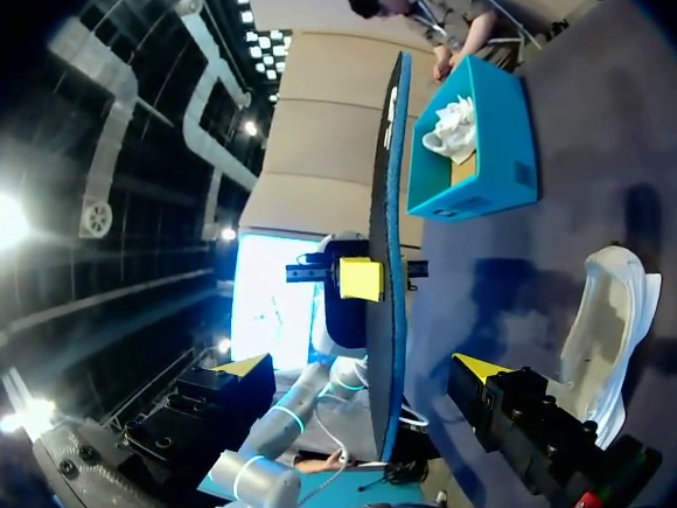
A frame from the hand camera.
How far does the camera sit from point (315,201)?
Answer:
2.12 metres
How far does the camera sit from point (487,111)?
Answer:
0.31 metres
How far does the camera sit from point (204,182)?
Answer:
4.81 metres
How far does the camera sit from point (462,370)?
Answer:
0.09 metres
How far does the camera sit from point (213,223)?
Answer:
5.33 metres
How far does the camera sit from point (396,304)?
Answer:
0.10 metres
What's the z-distance of point (243,192) from the camera?
Answer:
6.01 metres
